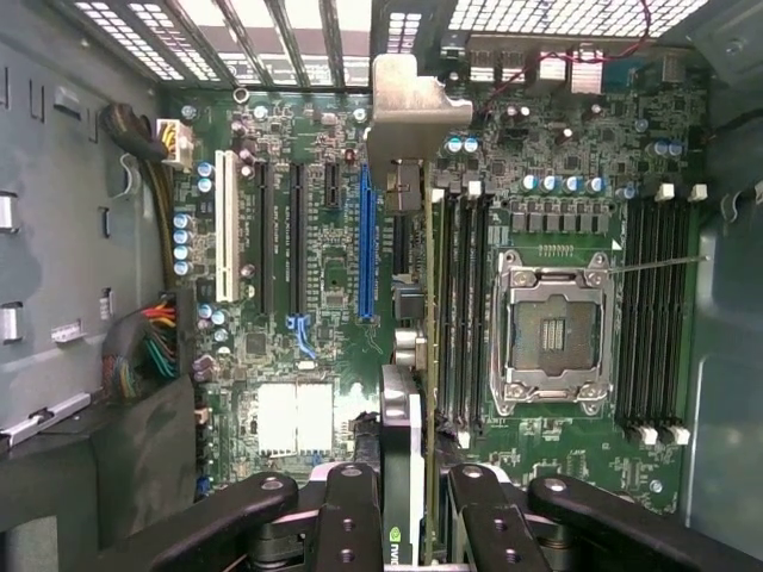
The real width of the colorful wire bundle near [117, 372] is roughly 1.4 centimetres.
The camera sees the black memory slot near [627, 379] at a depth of 29.2 centimetres.
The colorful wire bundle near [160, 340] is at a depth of 24.8 centimetres.
